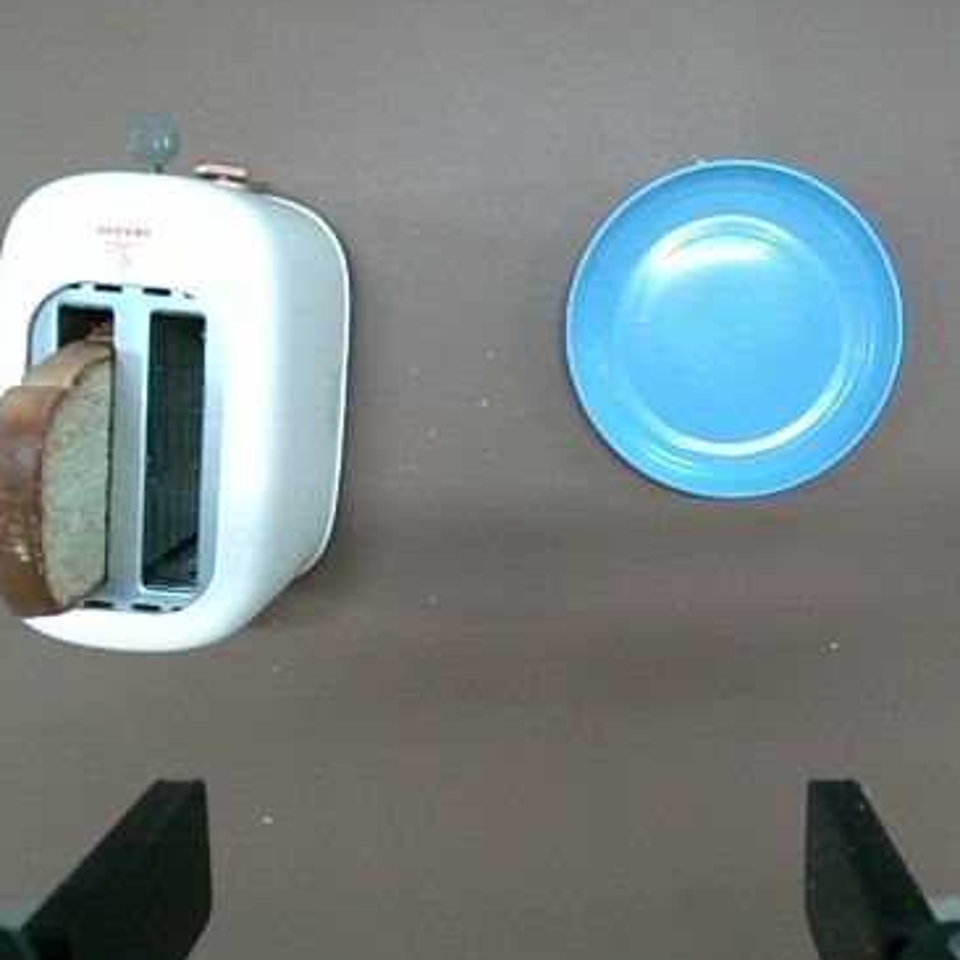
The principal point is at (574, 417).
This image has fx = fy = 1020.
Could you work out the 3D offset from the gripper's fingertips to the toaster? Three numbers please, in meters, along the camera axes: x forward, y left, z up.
(0.289, 0.149, 0.121)
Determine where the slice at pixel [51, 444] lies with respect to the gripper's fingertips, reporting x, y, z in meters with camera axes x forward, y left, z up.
(0.232, 0.195, 0.052)
